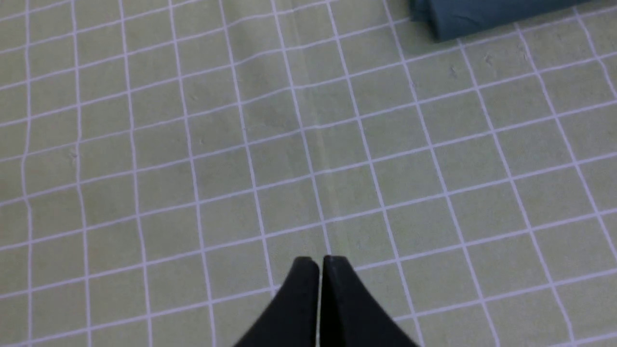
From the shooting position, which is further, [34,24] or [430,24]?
[34,24]

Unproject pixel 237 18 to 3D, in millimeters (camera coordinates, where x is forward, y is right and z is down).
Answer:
(399, -67, -147)

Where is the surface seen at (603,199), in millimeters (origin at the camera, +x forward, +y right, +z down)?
(315, 211, 15)

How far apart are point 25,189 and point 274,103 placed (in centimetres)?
22.7

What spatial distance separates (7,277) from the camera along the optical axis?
0.36 metres

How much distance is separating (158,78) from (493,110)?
0.942 ft

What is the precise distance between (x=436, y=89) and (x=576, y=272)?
168mm

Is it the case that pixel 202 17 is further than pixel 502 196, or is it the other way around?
pixel 202 17

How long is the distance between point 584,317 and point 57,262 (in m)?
0.40

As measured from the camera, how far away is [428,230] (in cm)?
32.4

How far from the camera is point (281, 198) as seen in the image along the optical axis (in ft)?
1.13

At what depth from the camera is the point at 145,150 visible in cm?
37.4

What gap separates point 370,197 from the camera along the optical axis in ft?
1.10

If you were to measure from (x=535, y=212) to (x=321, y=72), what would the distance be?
201mm

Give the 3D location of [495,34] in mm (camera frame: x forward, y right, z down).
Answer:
(362, 153, -119)

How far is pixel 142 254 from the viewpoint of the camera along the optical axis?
347mm

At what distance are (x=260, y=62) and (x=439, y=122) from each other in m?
0.16

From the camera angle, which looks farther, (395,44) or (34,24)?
(34,24)

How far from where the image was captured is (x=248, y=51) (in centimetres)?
38.8

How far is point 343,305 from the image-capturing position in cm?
8.8

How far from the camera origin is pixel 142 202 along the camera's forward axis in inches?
14.16
